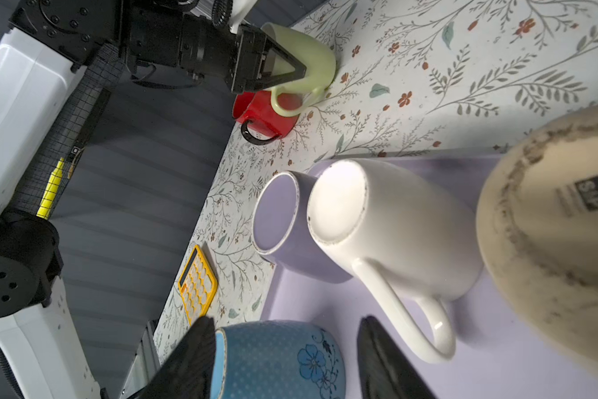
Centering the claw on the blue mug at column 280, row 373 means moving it 0.3 cm left and 14.4 cm down.
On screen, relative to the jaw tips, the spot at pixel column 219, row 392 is lower.
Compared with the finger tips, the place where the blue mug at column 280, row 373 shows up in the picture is lower.
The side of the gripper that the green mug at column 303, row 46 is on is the right.
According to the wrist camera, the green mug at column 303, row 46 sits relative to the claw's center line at 3.7 cm up.
